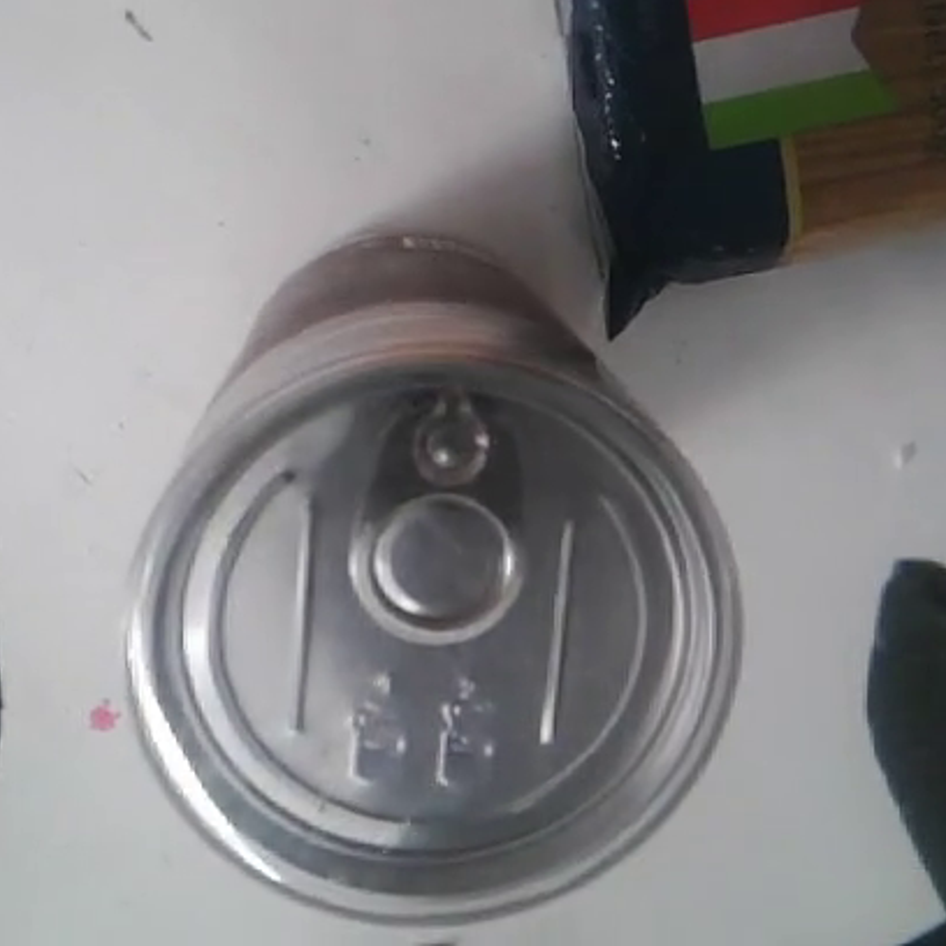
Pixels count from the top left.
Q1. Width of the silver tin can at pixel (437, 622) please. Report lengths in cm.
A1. Side to side, the width of the silver tin can at pixel (437, 622) is about 7 centimetres.

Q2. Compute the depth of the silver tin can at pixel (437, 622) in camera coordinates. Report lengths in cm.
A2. Along the camera's viewing axis, the silver tin can at pixel (437, 622) is 14 centimetres out.

